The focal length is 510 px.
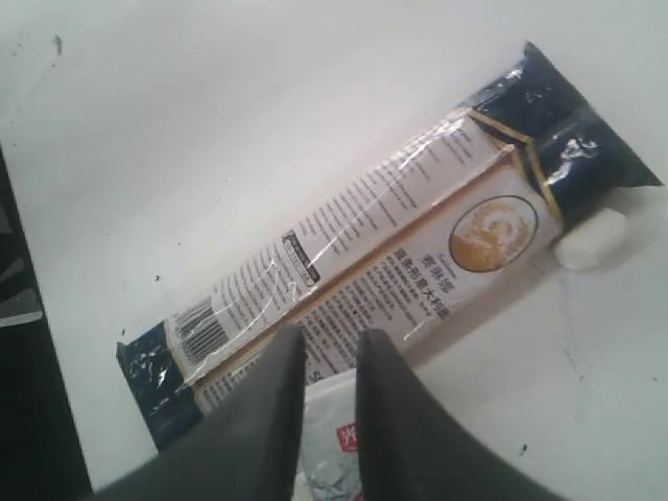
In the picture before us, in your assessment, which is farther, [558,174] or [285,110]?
[285,110]

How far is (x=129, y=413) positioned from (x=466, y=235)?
208mm

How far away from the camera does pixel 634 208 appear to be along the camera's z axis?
0.838ft

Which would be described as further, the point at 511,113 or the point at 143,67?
the point at 143,67

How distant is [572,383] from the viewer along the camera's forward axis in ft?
0.787

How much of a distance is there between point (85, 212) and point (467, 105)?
0.246 meters

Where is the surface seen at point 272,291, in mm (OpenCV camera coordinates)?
(-30, 32, 261)

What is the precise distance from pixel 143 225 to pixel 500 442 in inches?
9.24

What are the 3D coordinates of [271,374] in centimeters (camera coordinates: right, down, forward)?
(-1.1, 2.6, 9.2)

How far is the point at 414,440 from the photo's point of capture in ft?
0.242

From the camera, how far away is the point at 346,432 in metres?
0.202

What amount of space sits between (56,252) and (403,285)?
0.745ft

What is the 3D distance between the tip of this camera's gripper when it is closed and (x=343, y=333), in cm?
13.3

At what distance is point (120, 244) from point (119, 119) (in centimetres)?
8.9

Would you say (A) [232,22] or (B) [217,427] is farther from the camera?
(A) [232,22]

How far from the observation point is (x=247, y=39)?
343 millimetres

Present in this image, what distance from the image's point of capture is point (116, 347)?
0.304 metres

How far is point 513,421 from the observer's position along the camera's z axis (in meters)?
0.241

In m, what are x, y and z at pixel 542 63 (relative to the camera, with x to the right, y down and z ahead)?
(0.105, -0.083, 0.259)

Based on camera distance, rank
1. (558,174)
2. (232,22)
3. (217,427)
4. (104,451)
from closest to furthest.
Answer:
(217,427) < (558,174) < (104,451) < (232,22)

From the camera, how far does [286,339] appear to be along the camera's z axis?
4.28 inches

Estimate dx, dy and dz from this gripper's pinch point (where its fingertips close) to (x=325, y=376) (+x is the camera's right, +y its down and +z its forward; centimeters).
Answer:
(-0.3, 3.9, 12.9)

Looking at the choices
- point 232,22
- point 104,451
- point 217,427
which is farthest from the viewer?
point 232,22

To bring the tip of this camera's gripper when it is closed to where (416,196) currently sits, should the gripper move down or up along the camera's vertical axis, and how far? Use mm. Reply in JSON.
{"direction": "up", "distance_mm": 48}

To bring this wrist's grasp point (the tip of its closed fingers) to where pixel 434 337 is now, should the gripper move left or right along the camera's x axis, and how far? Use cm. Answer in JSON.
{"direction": "right", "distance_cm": 5.2}

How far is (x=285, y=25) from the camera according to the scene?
13.31 inches
